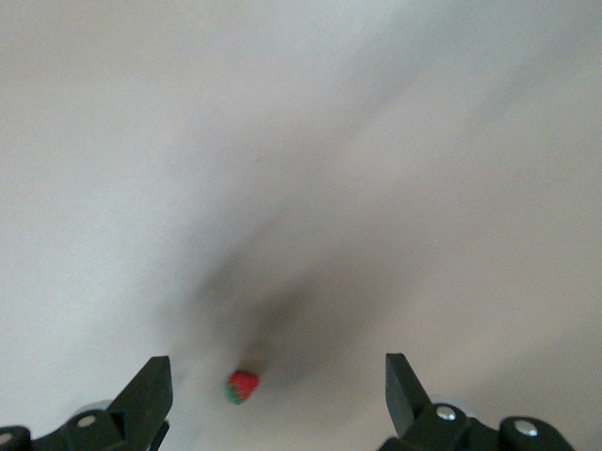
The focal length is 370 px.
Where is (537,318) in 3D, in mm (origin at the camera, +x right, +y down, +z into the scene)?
(244, 96, 376)

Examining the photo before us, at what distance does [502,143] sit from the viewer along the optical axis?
309mm

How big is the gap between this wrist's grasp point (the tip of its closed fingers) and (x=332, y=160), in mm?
195

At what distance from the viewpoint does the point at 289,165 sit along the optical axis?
1.038 feet

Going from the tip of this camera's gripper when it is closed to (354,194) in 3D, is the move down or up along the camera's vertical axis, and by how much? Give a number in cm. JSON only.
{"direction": "up", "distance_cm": 8.8}

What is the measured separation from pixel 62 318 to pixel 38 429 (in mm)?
181

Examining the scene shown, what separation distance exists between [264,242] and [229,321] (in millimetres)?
99

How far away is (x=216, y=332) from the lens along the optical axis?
1.256 feet

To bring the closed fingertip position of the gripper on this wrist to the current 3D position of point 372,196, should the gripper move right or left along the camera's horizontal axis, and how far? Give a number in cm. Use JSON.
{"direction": "right", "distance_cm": 7.3}

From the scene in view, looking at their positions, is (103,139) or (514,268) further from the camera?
(514,268)

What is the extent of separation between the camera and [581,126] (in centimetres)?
30.3

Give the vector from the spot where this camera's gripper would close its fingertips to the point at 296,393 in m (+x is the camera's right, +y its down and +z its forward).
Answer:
(0.003, 0.132, 0.255)

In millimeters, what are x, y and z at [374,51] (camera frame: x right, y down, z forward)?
(56, -137, 281)

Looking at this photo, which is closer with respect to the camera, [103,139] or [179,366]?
[103,139]

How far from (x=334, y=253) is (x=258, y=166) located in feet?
0.356

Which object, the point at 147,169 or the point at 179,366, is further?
the point at 179,366

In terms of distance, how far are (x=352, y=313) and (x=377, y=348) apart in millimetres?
54

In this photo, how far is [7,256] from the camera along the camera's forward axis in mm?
347

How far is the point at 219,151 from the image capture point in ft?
1.022

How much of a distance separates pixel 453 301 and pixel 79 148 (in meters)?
0.378

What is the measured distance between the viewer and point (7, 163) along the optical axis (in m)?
0.312

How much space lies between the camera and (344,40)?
279 mm

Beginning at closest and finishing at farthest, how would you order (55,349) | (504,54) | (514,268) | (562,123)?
(504,54) < (562,123) < (514,268) < (55,349)

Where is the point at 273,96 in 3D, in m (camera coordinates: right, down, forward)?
(-0.024, -0.106, 0.294)

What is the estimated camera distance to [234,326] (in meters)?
0.380

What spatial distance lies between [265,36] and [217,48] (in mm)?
38

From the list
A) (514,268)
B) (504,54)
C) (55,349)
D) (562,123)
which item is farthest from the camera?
(55,349)
